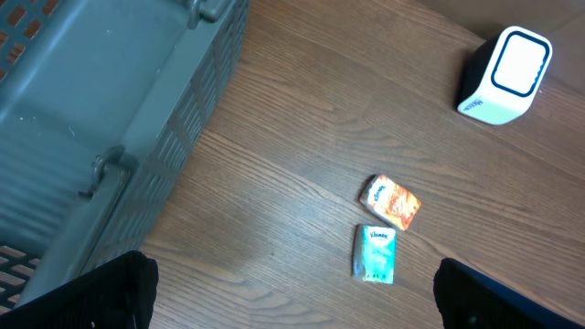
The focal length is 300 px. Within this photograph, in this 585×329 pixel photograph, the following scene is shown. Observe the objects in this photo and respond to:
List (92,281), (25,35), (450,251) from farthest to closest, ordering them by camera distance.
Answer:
1. (450,251)
2. (25,35)
3. (92,281)

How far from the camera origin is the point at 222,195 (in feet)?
1.355

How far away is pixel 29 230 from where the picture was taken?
358 mm

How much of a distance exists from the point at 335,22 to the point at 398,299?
44.1 centimetres

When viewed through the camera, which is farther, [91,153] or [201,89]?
[91,153]

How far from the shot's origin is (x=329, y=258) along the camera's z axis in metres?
0.423

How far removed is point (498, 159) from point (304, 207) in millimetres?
343

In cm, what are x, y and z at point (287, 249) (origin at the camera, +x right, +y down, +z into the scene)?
(-0.9, 11.7, 41.6)

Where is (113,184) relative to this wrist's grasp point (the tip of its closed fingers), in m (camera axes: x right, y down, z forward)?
(-0.088, -0.025, 0.050)

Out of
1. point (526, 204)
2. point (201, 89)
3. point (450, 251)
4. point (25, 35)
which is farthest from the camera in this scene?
point (526, 204)

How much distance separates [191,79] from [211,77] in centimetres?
8.1

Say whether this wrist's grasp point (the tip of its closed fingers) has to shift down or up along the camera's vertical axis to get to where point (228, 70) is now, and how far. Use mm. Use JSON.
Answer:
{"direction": "up", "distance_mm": 150}

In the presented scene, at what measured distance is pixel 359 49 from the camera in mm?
484

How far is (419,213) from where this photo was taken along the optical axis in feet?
1.497

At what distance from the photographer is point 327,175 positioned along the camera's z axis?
44.2cm

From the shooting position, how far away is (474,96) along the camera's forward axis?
44.9 centimetres

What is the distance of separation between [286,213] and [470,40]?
44.7 centimetres

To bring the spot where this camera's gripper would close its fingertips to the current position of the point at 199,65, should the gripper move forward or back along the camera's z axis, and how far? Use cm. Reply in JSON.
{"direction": "forward", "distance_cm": 11.2}

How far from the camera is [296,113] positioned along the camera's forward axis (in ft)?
1.473

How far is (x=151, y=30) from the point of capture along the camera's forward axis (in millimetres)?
418

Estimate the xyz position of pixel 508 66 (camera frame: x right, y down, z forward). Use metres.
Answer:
(0.318, -0.148, 0.435)

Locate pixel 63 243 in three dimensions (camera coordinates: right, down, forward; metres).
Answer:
(-0.109, 0.037, 0.138)

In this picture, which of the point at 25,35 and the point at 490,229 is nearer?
the point at 25,35

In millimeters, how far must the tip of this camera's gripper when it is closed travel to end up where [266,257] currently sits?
330

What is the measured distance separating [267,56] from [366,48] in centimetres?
16.4

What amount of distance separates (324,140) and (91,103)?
32.3cm

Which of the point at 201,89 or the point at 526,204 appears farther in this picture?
the point at 526,204
